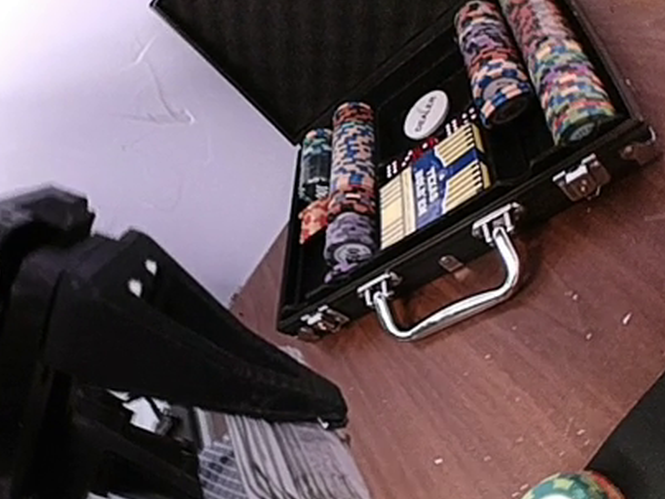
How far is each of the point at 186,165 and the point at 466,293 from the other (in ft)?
1.20

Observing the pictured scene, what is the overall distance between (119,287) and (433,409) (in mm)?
241

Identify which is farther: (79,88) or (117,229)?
(117,229)

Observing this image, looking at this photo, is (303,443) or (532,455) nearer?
(303,443)

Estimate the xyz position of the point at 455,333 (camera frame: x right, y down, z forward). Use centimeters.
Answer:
(7.4, 5.0, 32.9)

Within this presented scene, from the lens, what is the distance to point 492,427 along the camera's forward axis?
275mm

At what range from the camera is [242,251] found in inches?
25.53

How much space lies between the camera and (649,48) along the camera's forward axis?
299 millimetres

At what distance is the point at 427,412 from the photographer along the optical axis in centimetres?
31.6

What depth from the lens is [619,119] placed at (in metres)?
0.26

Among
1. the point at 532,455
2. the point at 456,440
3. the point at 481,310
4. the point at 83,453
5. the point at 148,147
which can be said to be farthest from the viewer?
the point at 148,147

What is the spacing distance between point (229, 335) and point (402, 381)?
0.690ft

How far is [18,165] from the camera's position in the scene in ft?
1.73

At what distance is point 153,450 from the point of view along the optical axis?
0.567ft

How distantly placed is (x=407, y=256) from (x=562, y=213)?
98mm

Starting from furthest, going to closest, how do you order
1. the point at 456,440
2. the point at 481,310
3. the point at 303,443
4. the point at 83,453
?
the point at 481,310
the point at 456,440
the point at 83,453
the point at 303,443

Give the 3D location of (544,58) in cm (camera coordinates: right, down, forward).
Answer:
(12.8, -11.3, 30.6)

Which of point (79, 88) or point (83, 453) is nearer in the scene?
point (83, 453)

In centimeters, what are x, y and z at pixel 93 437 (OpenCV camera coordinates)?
(-7.7, 6.1, 16.2)

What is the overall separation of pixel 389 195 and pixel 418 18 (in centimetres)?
16.6

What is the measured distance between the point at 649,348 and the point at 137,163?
51.1 centimetres

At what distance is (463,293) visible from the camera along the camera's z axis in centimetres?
33.8

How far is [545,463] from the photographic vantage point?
0.24 meters
